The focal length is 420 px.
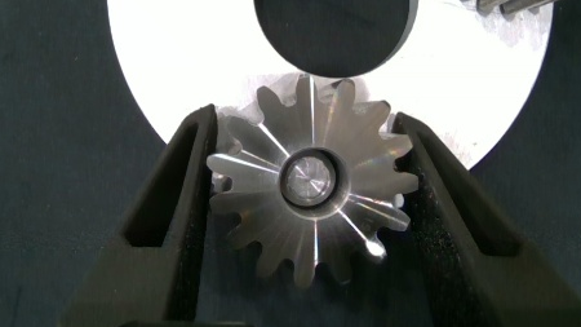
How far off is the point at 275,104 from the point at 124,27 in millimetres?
58

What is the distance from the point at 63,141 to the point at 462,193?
0.377 ft

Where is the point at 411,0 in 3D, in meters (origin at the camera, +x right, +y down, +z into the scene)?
(0.039, -0.052, 0.133)

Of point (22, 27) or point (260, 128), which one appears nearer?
point (260, 128)

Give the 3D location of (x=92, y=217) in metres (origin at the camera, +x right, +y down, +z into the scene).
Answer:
(-0.063, 0.017, 0.132)

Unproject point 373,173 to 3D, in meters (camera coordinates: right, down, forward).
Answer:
(0.019, 0.002, 0.100)

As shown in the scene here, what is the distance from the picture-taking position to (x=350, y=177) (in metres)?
0.10

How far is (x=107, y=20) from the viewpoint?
12.4cm

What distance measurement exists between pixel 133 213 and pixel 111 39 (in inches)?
2.75

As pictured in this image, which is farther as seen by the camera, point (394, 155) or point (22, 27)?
point (22, 27)

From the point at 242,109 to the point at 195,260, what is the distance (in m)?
0.05

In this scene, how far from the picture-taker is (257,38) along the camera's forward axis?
12.0cm

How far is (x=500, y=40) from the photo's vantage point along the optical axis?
0.429 feet

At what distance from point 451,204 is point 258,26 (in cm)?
7.1

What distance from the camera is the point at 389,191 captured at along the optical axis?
0.10 meters

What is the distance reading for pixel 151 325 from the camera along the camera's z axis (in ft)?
0.21

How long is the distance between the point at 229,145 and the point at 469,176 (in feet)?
0.19

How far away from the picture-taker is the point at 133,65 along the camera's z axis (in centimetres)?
12.2

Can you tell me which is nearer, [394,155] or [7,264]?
[394,155]

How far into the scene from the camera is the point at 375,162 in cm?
10.0

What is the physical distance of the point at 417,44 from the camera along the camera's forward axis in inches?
5.01
